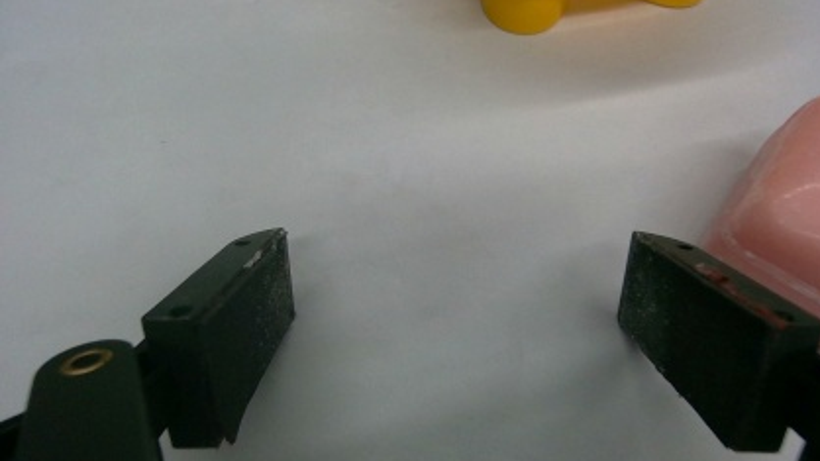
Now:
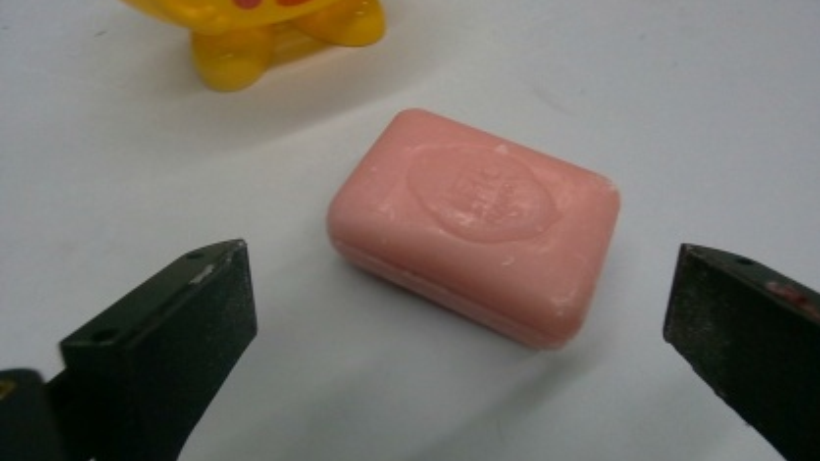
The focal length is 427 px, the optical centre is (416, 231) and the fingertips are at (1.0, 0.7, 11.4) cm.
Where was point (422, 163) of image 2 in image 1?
out of view
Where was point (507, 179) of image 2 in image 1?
out of view
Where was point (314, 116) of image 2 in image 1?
[628, 82]
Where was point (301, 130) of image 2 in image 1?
[613, 96]
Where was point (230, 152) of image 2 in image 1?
[530, 105]
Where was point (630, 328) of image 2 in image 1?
out of view
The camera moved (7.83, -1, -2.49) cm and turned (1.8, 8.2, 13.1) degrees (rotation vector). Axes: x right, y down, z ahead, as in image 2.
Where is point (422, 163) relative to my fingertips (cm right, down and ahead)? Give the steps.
In image 1: out of view, so can't triangulate
Depth by eye ≈ 12.5 cm
Right of the camera = (x - centre x) · depth / focal length = (422 - 416) · 12.5 / 427 = 0.2 cm
Down from the camera = (y - centre y) · depth / focal length = (163 - 231) · 12.5 / 427 = -2.0 cm
Offset = (right, down, depth) - fingertips = (0.2, -2.0, 12.5) - (1.0, 0.7, 11.4) = (-0.8, -2.7, 1.1) cm
Between the fingers? no
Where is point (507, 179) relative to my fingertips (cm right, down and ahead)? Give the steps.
In image 1: out of view, so can't triangulate
Depth by eye ≈ 12.3 cm
Right of the camera = (x - centre x) · depth / focal length = (507 - 416) · 12.3 / 427 = 2.6 cm
Down from the camera = (y - centre y) · depth / focal length = (179 - 231) · 12.3 / 427 = -1.5 cm
Offset = (right, down, depth) - fingertips = (2.6, -1.5, 12.3) - (1.0, 0.7, 11.4) = (1.6, -2.2, 0.9) cm
Between the fingers? no
